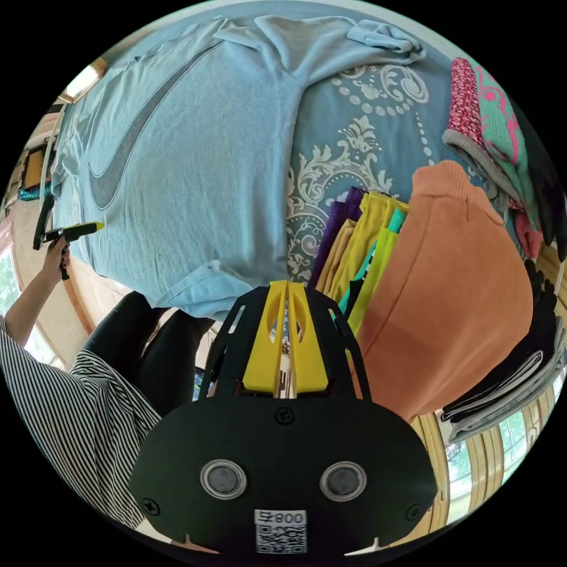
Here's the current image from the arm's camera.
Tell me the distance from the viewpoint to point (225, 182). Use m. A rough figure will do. It's 0.27 m away.
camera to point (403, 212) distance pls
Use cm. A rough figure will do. Depth: 20 cm.
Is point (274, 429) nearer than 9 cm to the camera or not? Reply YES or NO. YES
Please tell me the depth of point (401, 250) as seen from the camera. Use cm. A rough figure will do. About 14 cm.
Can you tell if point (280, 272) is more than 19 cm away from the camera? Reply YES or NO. YES
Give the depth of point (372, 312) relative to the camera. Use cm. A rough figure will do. 16 cm, roughly.
